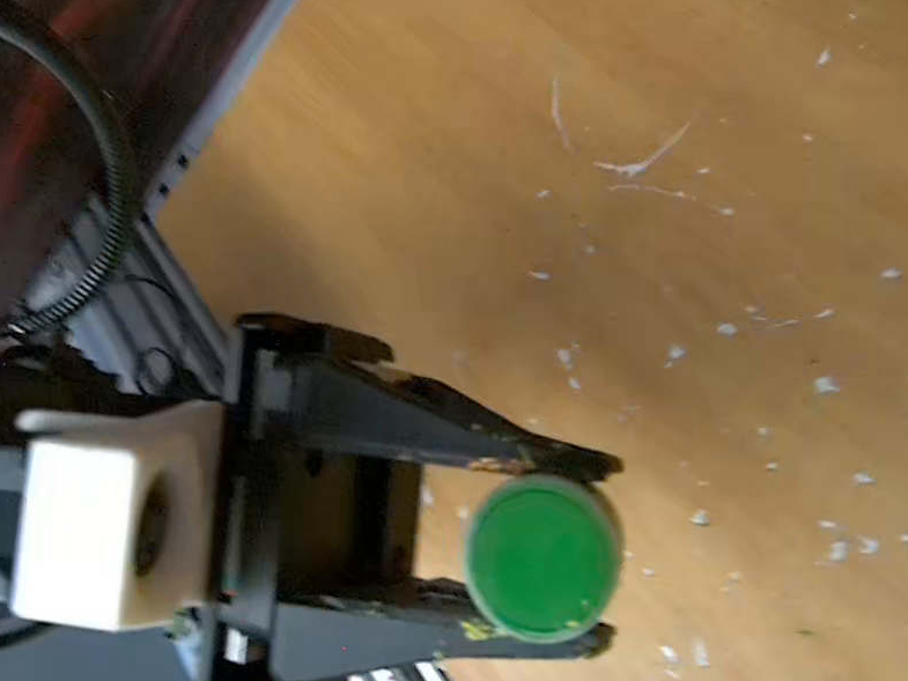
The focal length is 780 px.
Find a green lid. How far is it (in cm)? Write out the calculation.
Pixel: (547, 533)
Opposite edges: (466, 559), (621, 559)
Apparent size = 621 - 466 = 155 px
True size ≈ 3.2 cm
Distance = focal length × true size / apparent size = 780 × 3.2 / 155 = 16.1 cm
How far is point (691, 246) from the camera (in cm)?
39.3
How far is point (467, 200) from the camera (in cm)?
47.6
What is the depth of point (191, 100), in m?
0.705
